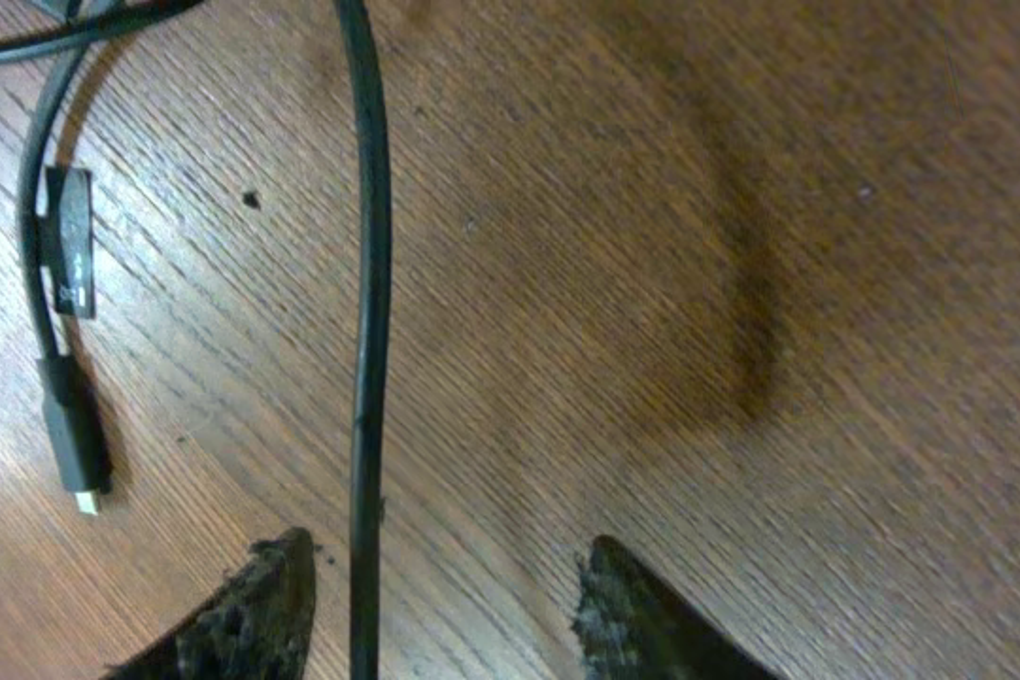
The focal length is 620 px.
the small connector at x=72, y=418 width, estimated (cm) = 1.3
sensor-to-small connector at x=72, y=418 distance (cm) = 15.1
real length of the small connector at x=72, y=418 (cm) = 4.2
